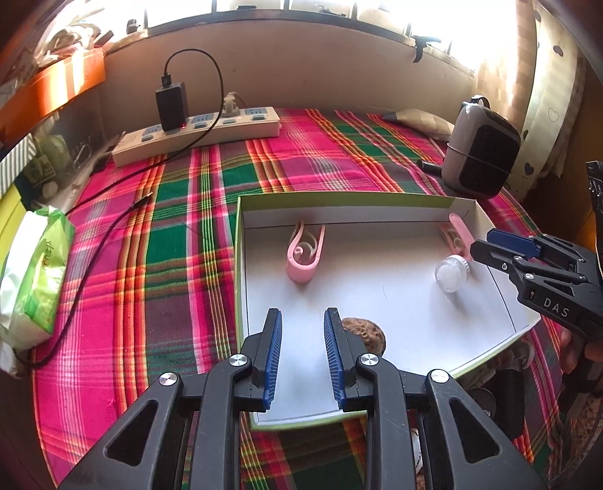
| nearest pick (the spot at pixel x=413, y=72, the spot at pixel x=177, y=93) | the spot at pixel x=177, y=93 |
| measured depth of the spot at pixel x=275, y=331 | 97 millimeters |
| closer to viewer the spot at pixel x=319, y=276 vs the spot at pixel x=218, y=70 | the spot at pixel x=319, y=276 |
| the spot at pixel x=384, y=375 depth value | 67 millimeters |
